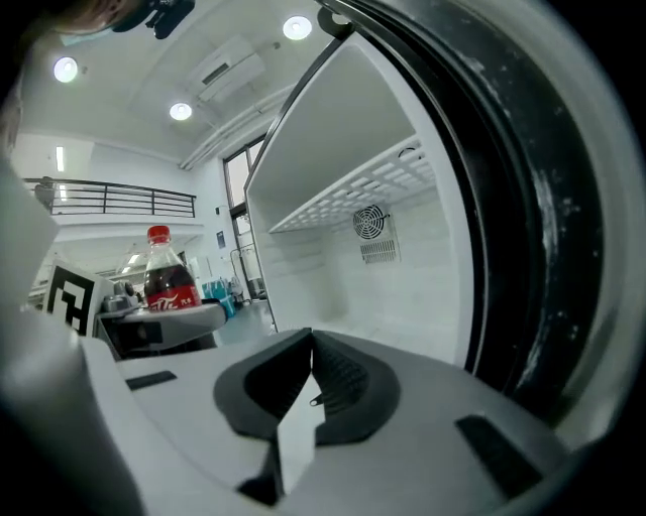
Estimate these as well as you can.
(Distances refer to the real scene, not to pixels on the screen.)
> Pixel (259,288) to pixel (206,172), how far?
About 3.67 m.
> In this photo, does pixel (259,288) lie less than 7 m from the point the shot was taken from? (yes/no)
Yes.
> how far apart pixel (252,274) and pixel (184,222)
About 2.40 m.
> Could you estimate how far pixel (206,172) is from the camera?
About 3.40 m.
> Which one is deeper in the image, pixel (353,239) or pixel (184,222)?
Pixel (184,222).
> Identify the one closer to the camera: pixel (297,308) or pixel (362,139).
Pixel (362,139).
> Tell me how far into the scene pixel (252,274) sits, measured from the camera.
About 4.10 m.
